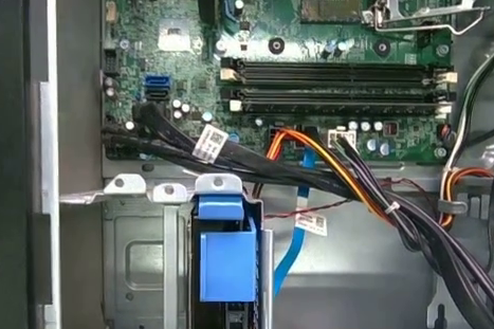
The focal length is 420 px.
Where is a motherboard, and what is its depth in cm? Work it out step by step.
Pixel: (243, 34)
Edge pixels: (103, 51), (451, 51)
Apparent size = 451 - 103 = 348 px
Physical size ≈ 24.4 cm
Distance = focal length · physical size / apparent size = 420 · 24.4 / 348 = 29.4 cm
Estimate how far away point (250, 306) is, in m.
0.166
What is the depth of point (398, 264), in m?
0.323
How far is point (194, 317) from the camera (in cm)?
16.3
